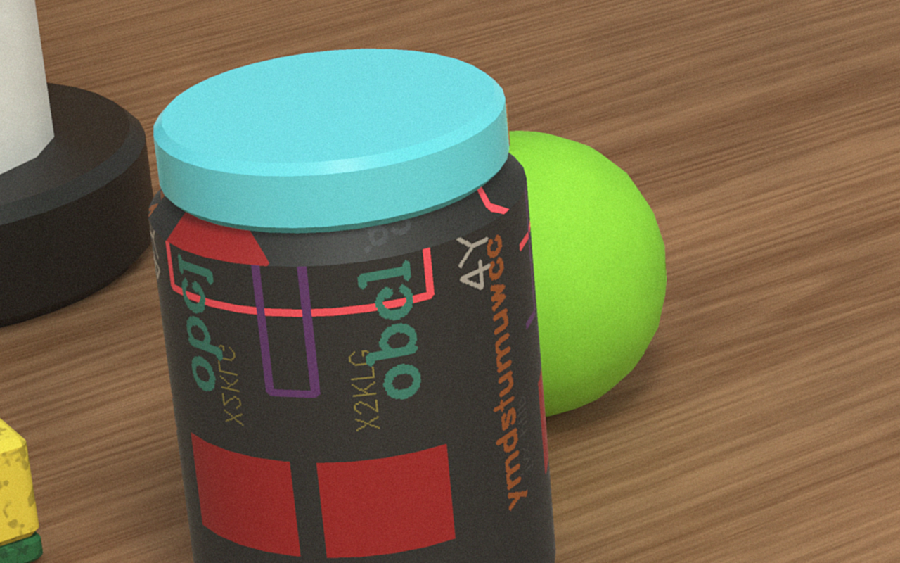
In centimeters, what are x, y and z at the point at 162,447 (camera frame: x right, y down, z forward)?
(-7.1, 4.1, 74.1)

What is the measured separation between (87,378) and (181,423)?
0.156 m

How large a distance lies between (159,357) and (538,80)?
0.227 metres

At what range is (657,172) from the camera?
888 mm

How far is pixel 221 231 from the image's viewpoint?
601mm

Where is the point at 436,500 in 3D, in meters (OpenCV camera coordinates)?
(-0.003, 0.045, 0.615)

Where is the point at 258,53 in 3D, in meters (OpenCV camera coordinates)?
(-0.066, -0.078, 1.025)

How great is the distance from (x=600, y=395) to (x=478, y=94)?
0.436 ft

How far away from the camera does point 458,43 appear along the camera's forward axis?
1.016m

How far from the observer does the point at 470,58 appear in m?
1.001

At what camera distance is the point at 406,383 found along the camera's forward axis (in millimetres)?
603

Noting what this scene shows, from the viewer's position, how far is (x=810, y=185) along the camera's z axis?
86.8 cm

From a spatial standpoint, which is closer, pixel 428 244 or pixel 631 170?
pixel 428 244

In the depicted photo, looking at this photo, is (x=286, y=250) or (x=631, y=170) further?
(x=631, y=170)

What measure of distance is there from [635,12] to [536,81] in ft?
0.245

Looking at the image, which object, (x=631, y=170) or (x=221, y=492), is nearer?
(x=221, y=492)

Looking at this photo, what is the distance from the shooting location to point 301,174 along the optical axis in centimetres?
58.8

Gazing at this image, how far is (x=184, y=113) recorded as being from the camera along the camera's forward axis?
0.622m

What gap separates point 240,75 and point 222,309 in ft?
0.207

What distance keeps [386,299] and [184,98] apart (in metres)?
0.070

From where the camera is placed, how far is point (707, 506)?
0.688m
